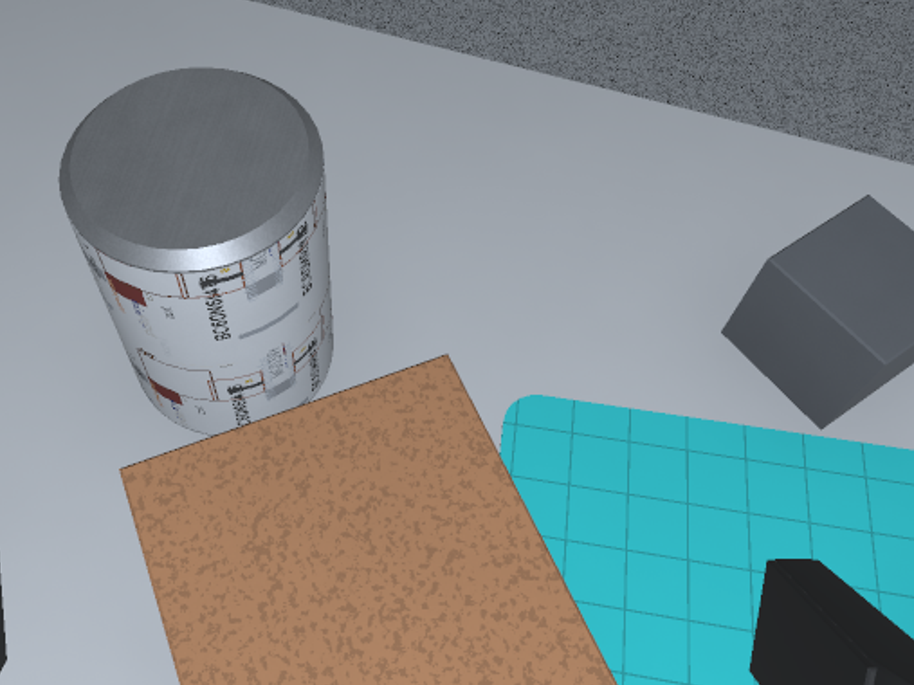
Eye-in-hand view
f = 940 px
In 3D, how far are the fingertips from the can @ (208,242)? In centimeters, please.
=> 13.4 centimeters.
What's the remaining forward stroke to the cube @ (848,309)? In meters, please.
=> 0.172 meters.
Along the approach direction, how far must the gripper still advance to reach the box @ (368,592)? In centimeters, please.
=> 6.6 centimeters.
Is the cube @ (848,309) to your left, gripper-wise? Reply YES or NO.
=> NO.
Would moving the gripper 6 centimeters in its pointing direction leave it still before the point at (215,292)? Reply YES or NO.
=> YES.
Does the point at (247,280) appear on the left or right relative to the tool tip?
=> Left.
